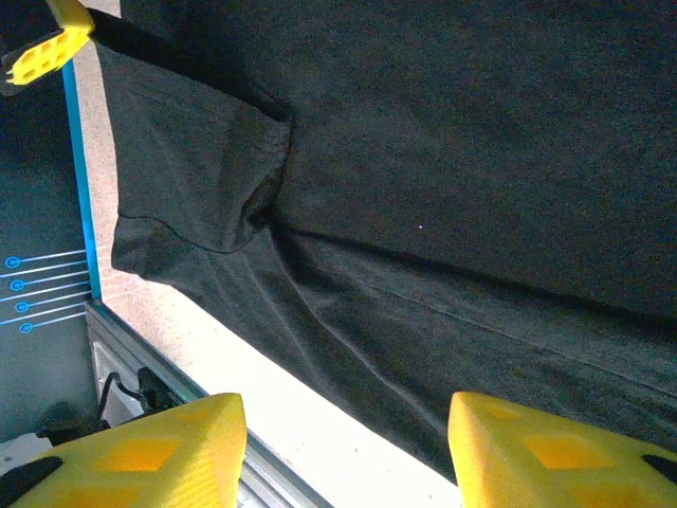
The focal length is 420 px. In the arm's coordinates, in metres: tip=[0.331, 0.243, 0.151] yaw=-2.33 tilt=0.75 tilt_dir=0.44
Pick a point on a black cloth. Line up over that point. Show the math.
Black cloth: at (424, 182)
Spot straight below the gripper: (536, 283)
Gap right in the image ≈ -0.060 m
Gap up in the image ≈ 0.046 m
Image right, in the arm's axes = (cos(yaw), sin(yaw)) = (cos(-2.33), sin(-2.33)) = (-0.688, -0.725)
Image up, in the arm's axes = (-sin(yaw), cos(yaw)) = (0.725, -0.688)
Move = gap right × image right + gap up × image up = -0.060 × (-0.688, -0.725) + 0.046 × (0.725, -0.688) = (0.075, 0.012) m
Goal = tip + move = (0.331, 0.243) + (0.075, 0.012) = (0.406, 0.255) m
Distance to move = √(0.075² + 0.012²) = 0.076 m
Lined up to begin with (within 0.02 m)? 0.076 ≥ 0.02, so no
